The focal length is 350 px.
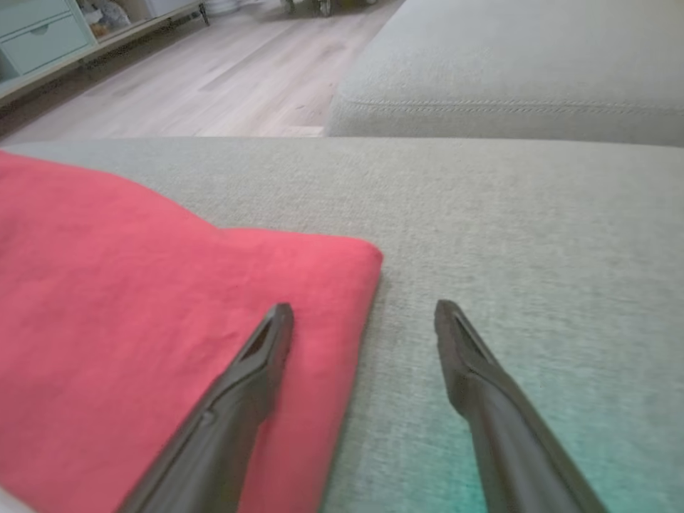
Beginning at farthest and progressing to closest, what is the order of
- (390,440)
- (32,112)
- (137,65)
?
(137,65)
(32,112)
(390,440)

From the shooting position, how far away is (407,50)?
460mm

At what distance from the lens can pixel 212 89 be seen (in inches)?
62.31

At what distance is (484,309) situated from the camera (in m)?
0.133

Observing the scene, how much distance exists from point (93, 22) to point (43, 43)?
1.425 ft

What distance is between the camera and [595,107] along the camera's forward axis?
1.123ft

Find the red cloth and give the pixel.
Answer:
(187, 313)

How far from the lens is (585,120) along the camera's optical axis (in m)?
0.346

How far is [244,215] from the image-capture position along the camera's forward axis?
0.683ft

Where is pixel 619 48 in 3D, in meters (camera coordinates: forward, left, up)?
(0.373, -0.301, 0.227)

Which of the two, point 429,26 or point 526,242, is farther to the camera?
point 429,26

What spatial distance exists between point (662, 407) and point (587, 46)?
0.435 metres

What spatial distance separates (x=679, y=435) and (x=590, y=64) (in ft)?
1.333

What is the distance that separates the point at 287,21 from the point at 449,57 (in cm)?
228.3

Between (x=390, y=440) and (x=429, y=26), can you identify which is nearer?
(x=390, y=440)

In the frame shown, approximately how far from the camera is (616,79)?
346 mm

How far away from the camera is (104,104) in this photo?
1.687 m

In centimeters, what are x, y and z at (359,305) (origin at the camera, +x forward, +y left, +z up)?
(12.3, -0.6, -1.7)
